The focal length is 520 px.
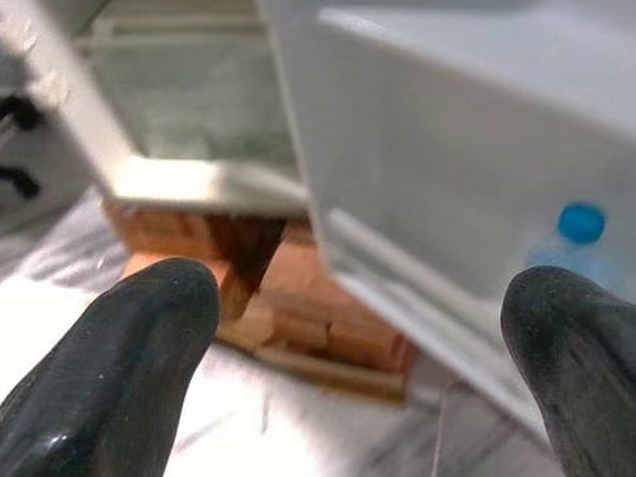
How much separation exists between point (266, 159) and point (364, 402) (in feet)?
1.406

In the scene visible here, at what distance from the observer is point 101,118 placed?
0.830 metres

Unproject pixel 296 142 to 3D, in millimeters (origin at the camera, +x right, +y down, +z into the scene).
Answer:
(-20, -88, 484)

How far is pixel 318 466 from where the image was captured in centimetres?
78.7

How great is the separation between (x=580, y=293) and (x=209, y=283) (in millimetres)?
64

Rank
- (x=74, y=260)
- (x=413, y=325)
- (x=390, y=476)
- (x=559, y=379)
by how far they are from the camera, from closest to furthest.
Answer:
(x=559, y=379) → (x=413, y=325) → (x=390, y=476) → (x=74, y=260)

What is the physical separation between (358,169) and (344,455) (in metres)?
0.490

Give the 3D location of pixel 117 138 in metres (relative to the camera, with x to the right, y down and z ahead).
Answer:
(-0.332, -0.165, 0.870)

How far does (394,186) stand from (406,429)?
45.2 cm

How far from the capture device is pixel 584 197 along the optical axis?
34.1 cm

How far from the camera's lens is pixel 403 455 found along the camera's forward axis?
779 millimetres

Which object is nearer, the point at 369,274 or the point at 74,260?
the point at 369,274

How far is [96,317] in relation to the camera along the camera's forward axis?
7.2 cm

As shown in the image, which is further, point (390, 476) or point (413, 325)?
point (390, 476)

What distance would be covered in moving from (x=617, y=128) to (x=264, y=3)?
0.832 ft

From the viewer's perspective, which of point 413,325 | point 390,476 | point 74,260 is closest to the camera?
point 413,325

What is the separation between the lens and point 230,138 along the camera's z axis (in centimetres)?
84.1

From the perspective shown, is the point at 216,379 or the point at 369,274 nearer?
the point at 369,274

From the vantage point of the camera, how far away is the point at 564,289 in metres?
0.085

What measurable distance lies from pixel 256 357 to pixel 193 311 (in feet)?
2.804

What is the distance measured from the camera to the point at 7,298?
1.093 meters

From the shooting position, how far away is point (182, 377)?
0.086 meters

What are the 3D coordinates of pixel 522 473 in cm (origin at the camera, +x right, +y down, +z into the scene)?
(29.9, 34.4, 73.9)
